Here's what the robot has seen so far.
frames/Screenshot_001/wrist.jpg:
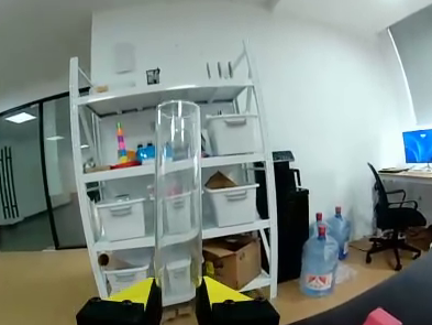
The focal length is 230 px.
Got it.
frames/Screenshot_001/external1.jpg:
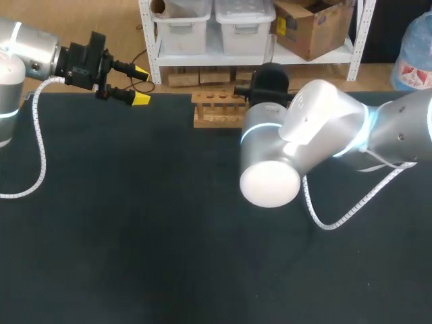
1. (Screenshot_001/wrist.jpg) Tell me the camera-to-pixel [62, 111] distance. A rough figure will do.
2.7m.
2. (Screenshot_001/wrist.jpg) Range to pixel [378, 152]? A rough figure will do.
2.2m.
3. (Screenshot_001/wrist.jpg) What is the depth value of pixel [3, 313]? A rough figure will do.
1.0m.
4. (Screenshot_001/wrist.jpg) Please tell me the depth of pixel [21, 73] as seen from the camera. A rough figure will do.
2.3m.
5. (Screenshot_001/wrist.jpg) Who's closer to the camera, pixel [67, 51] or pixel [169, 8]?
Pixel [169, 8].
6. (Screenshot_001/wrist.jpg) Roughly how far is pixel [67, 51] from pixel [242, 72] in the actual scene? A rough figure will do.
2.2m.
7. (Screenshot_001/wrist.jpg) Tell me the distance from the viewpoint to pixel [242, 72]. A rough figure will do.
1.9m.
